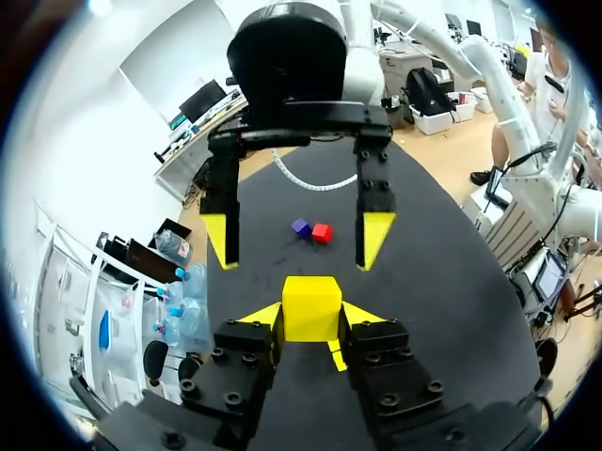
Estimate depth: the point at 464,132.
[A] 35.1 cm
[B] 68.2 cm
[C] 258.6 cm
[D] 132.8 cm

[D] 132.8 cm

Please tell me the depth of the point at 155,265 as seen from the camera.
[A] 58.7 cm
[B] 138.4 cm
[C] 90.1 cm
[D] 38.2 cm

[B] 138.4 cm

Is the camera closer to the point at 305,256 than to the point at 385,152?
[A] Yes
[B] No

[B] No

